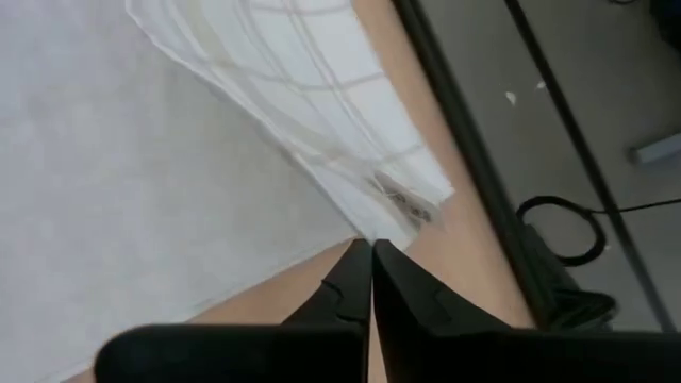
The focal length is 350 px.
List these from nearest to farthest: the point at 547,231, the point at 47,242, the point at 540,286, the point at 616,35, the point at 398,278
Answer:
the point at 398,278 < the point at 47,242 < the point at 540,286 < the point at 547,231 < the point at 616,35

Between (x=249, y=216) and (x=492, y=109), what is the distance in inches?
52.39

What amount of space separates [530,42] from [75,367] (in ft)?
5.849

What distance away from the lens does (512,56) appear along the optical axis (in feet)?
4.759

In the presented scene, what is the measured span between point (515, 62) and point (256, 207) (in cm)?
151.1

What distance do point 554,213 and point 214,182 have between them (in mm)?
1321

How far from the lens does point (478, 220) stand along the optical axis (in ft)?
1.155

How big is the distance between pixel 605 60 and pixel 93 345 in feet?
6.678

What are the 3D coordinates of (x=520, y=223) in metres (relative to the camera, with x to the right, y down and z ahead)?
(0.184, 0.032, 0.351)

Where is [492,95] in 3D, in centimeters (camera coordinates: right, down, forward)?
(61.3, -39.8, 139.7)

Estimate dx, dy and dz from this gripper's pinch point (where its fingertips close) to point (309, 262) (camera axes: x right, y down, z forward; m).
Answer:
(-0.040, 0.044, 0.200)

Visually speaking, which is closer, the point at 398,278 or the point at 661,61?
the point at 398,278

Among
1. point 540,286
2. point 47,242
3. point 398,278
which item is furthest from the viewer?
point 540,286

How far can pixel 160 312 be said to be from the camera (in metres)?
0.277

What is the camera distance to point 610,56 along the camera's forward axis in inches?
61.58

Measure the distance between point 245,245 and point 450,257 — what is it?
19.6cm

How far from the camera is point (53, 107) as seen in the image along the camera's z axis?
28.7 cm

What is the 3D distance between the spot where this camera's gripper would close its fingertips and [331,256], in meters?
0.210

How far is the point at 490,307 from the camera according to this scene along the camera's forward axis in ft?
1.112

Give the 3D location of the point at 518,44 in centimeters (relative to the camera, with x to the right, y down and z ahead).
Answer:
(76.2, -63.9, 146.9)

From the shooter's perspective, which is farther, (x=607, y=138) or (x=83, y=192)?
(x=607, y=138)

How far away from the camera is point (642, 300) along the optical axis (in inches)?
54.19

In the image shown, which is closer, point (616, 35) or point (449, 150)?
point (449, 150)

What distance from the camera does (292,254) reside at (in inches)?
12.09

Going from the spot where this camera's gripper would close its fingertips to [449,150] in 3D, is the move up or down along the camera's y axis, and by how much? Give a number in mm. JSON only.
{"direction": "up", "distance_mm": 63}

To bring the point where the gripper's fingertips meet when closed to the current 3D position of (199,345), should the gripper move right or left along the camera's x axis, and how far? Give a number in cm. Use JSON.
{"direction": "left", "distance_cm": 2.5}

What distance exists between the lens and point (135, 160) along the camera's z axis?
0.294m
